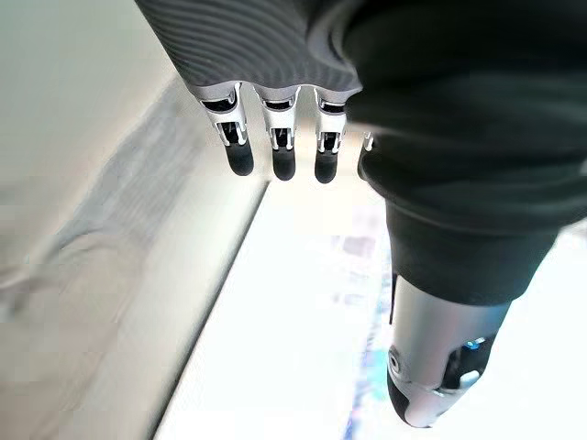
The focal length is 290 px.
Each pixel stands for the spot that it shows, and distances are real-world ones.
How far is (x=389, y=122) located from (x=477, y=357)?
0.282 feet

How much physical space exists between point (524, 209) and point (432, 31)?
0.107 feet

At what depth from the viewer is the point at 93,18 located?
12.74 inches

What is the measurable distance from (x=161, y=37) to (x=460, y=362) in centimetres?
13.0

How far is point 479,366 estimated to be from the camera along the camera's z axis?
0.100 metres

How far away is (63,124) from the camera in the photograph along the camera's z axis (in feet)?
1.170

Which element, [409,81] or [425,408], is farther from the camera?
[425,408]

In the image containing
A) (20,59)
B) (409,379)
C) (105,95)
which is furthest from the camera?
(105,95)

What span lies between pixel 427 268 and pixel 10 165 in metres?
0.477

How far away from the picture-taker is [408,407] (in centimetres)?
13.0

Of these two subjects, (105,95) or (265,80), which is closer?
(265,80)

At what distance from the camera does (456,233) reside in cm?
6.0

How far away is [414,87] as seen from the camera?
4.7cm

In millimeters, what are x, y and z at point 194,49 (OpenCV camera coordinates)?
(-25, -44, 69)

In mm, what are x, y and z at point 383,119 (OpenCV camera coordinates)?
(16, -22, 53)

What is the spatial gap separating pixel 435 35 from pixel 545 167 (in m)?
0.028

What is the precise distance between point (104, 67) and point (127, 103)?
0.070 meters

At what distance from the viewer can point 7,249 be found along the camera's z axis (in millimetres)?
465

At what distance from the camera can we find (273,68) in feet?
0.218

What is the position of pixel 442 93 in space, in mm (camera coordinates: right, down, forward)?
(22, -22, 45)

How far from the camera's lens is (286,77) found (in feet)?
0.226

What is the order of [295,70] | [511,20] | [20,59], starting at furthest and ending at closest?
[20,59] > [295,70] > [511,20]

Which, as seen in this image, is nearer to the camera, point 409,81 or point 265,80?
point 409,81
